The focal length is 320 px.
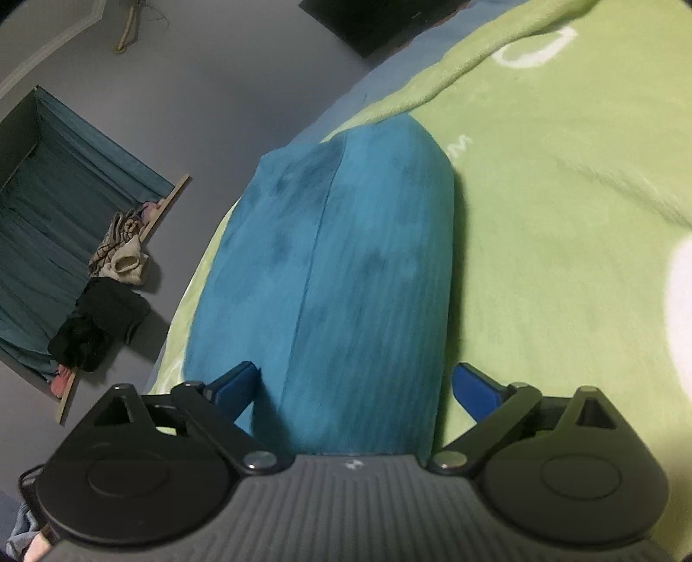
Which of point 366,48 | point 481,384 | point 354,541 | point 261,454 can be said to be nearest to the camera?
point 354,541

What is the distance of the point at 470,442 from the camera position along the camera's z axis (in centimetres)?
6.2

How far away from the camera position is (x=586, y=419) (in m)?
0.067

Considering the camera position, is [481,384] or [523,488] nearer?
[523,488]

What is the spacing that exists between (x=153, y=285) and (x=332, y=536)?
7.194 ft

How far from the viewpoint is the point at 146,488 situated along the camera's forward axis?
40 mm

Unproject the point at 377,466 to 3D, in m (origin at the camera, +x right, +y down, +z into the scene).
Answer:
(0.005, 0.034, 0.054)

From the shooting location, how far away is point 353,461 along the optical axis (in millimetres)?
56

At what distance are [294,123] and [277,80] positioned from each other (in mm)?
354

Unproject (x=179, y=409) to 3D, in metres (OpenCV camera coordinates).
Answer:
(-0.049, 0.033, 0.075)

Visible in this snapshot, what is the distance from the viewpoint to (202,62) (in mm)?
1675

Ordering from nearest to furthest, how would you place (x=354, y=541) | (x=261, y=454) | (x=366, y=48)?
(x=354, y=541) → (x=261, y=454) → (x=366, y=48)

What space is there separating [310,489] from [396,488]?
15 mm

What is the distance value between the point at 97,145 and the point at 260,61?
1.286 m

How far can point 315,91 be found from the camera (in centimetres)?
170.3

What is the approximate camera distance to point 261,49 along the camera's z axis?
151.9 centimetres

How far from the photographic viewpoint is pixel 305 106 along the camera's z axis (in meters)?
1.826

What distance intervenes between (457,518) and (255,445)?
0.146 ft

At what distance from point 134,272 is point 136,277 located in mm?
33

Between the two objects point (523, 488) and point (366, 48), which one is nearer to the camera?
point (523, 488)

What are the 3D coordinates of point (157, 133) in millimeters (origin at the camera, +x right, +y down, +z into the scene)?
(-1458, -1157, 1834)

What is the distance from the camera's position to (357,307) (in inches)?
4.99
